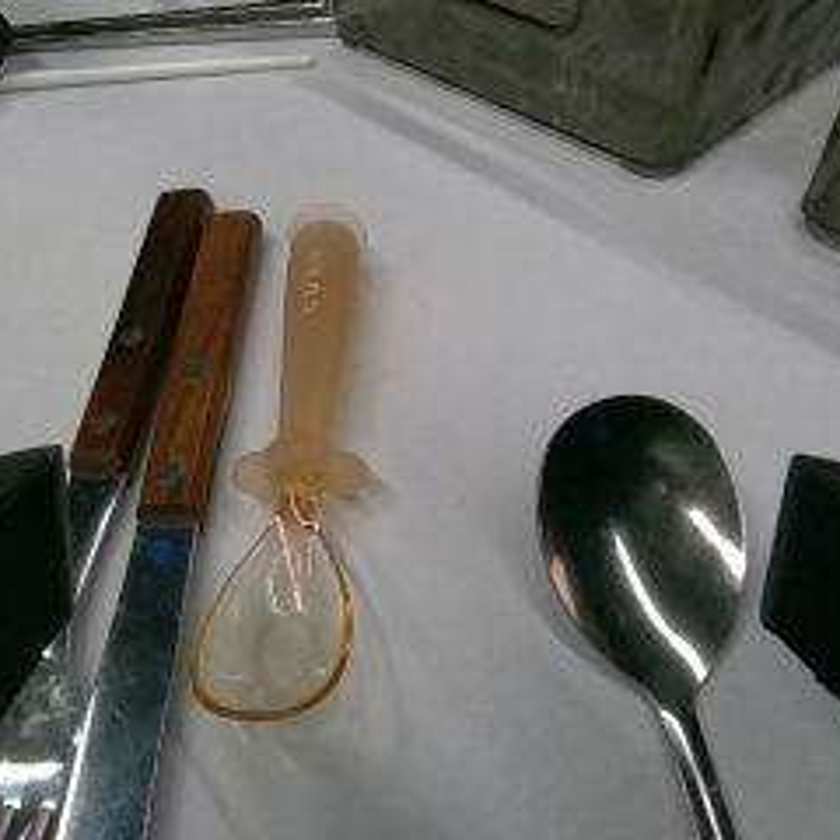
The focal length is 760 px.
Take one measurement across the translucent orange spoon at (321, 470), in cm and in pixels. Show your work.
Real size ≈ 2.5 cm
Opposite edges: (249, 454), (365, 481)
Size in the image = √((365 - 249)² + (481 - 454)²) = 119 px
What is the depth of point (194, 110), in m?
0.27
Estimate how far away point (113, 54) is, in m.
0.31
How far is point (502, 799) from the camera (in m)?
0.11
